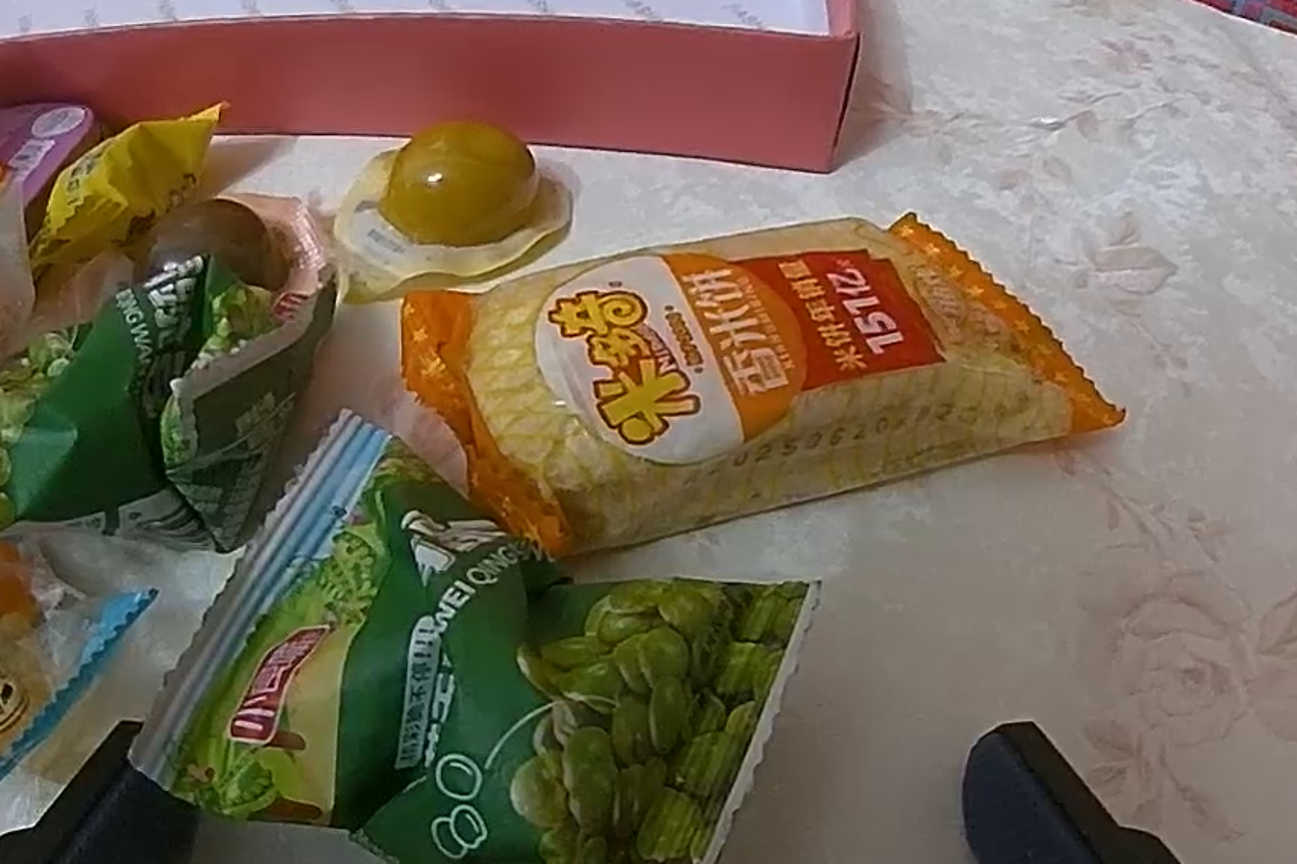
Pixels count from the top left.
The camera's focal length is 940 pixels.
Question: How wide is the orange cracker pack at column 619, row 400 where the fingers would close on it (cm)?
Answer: That'd be about 4.1 cm.

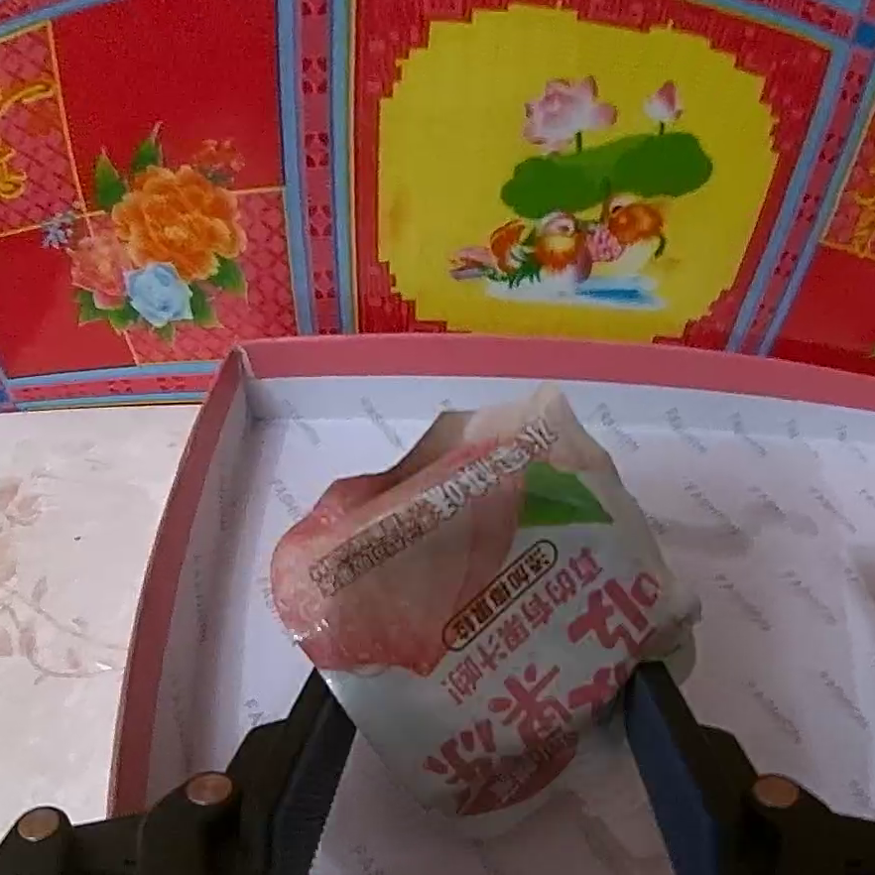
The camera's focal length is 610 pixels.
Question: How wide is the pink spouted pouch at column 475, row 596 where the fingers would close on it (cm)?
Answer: That'd be about 6.7 cm.

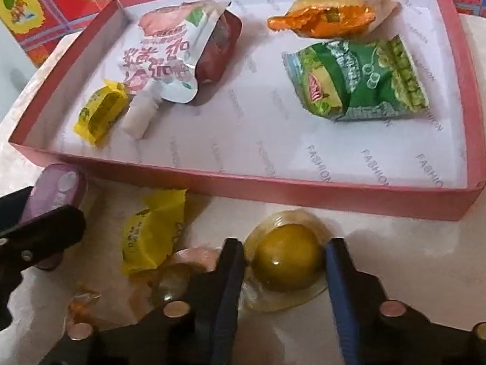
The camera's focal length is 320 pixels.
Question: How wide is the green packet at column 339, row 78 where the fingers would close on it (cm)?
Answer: That'd be about 3.7 cm.

